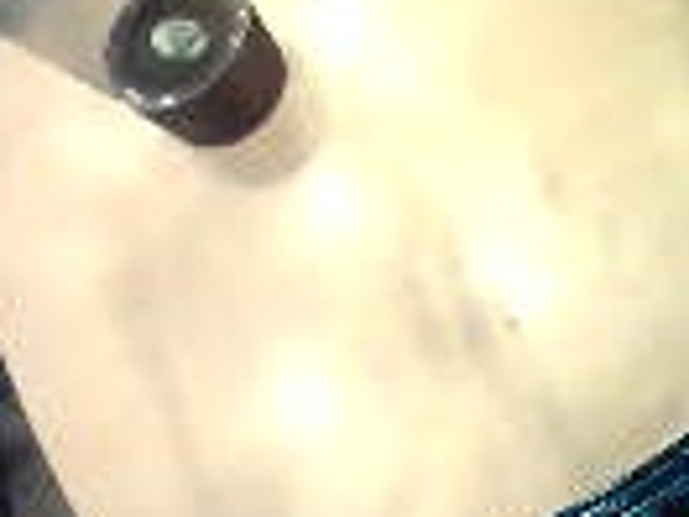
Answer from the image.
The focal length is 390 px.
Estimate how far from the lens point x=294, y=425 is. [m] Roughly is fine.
0.30 m.
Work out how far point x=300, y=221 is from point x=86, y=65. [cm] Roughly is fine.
19 cm.
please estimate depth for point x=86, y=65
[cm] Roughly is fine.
16 cm.
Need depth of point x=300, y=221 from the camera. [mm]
305 mm.
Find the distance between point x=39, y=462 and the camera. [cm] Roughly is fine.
119 cm.
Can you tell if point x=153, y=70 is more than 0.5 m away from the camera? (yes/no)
No.
